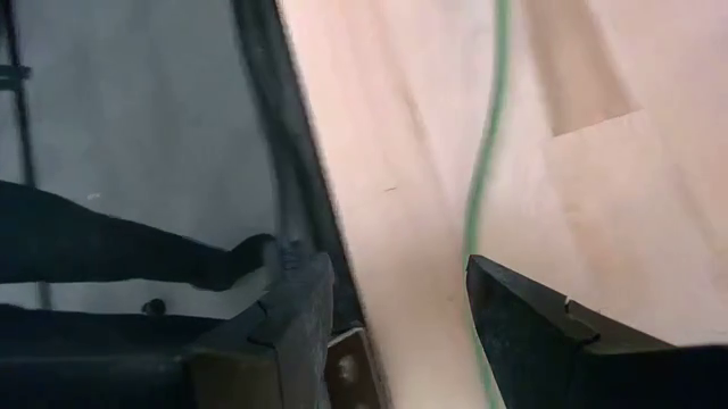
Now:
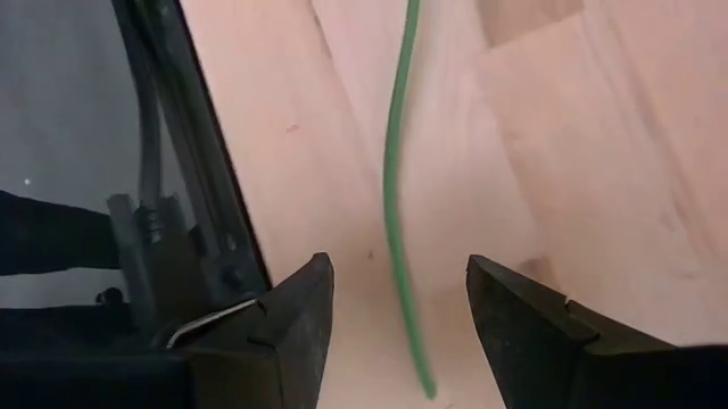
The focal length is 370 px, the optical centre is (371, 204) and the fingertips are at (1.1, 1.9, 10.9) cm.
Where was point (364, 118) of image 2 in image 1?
[450, 189]
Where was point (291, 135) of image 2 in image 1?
[387, 194]
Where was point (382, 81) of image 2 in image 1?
[466, 161]
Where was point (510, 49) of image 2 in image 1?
[571, 138]
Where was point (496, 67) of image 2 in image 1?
[559, 152]
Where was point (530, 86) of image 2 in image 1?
[588, 169]
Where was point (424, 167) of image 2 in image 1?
[498, 231]
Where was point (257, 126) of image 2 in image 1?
[360, 185]
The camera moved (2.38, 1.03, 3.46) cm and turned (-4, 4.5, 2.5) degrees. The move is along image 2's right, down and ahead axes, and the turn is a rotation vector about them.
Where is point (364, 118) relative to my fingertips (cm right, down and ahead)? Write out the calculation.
In image 1: (450, 189)
Lens distortion: small
With the camera's turn undone = (450, 189) rotated by (4, -4.5, -2.5) degrees = (419, 161)
Shift in x = 419 - 364 = 55 px
Pixels from centre = 419 - 371 = 48 px
Depth = (focal length * move right - pixels from centre * move ahead) / shift = (370 * 2.38 - 48 * 3.46) / 55 = (880.6 - 166.08) / 55 = 714.52 / 55 = 13.0 cm
Right of the camera = (x - centre x) * depth / focal length = (364 - 371) * 13.0 / 370 = -0.2 cm
Down from the camera = (y - centre y) * depth / focal length = (118 - 204) * 13.0 / 370 = -3.0 cm
Offset = (right, down, depth) - fingertips = (-0.2, -3.0, 13.0) - (1.1, 1.9, 10.9) = (-1.3, -4.9, 2.1) cm
Would the fingertips close on that exact spot? no
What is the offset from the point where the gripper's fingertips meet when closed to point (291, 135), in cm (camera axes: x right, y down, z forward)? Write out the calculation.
In image 1: (387, 194)
Lens distortion: small
With the camera's turn undone = (387, 194) rotated by (4, -4.5, -2.5) degrees = (357, 168)
Shift in x = 357 - 291 = 66 px
Pixels from centre = 357 - 371 = -14 px
Depth = (focal length * move right - pixels from centre * move ahead) / shift = (370 * 2.38 - (-14) * 3.46) / 66 = (880.6 - (-48.44)) / 66 = 929.04 / 66 = 14.1 cm
Right of the camera = (x - centre x) * depth / focal length = (291 - 371) * 14.1 / 370 = -3.0 cm
Down from the camera = (y - centre y) * depth / focal length = (135 - 204) * 14.1 / 370 = -2.6 cm
Offset = (right, down, depth) - fingertips = (-3.0, -2.6, 14.1) - (1.1, 1.9, 10.9) = (-4.1, -4.5, 3.2) cm
Would the fingertips close on that exact spot? no
